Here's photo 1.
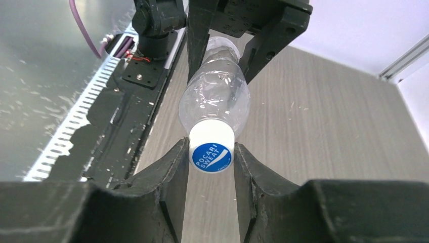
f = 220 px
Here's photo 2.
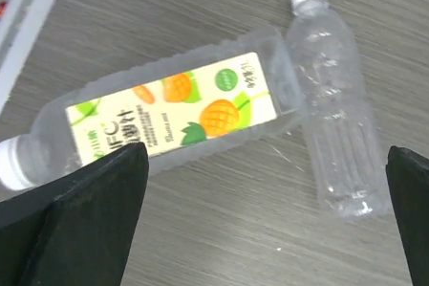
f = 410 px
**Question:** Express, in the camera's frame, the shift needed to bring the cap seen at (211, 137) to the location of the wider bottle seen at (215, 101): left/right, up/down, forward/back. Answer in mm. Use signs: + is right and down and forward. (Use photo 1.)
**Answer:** 2, -25, 27

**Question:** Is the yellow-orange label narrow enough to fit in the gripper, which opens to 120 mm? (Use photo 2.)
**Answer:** Yes.

